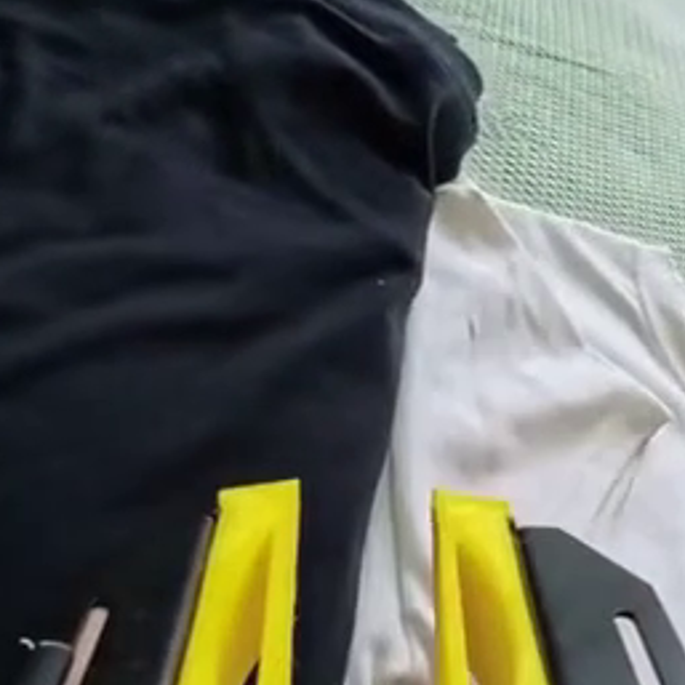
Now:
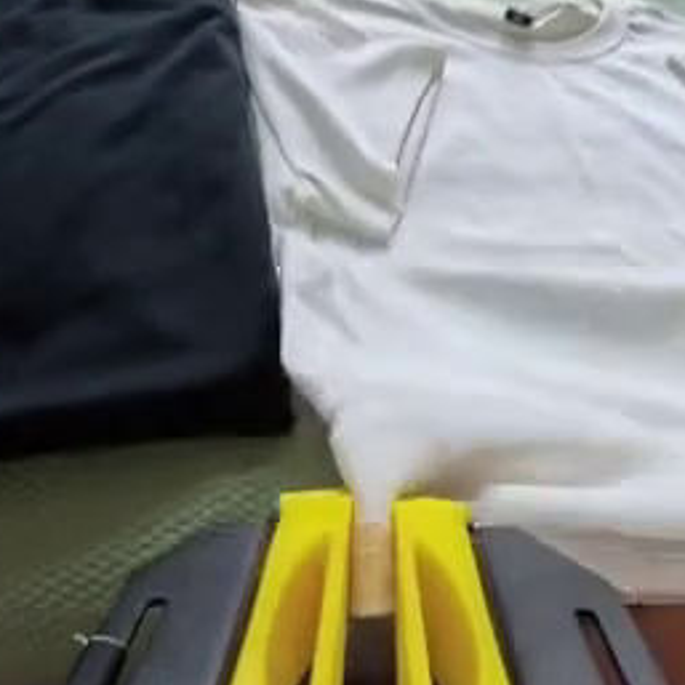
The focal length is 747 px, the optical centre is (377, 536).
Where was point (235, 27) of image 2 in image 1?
[414, 292]
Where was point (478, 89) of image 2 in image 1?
[680, 496]
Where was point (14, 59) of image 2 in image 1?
[40, 217]
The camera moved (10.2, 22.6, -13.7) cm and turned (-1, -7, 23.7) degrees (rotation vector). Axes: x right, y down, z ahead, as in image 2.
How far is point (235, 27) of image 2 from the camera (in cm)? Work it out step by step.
Same point in image 1: (414, 292)
Lens distortion: too large to triangulate
Depth by eye ≈ 42.3 cm
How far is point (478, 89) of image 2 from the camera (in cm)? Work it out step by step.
Same point in image 1: (680, 496)
Lens distortion: too large to triangulate
Depth by eye ≈ 47.9 cm
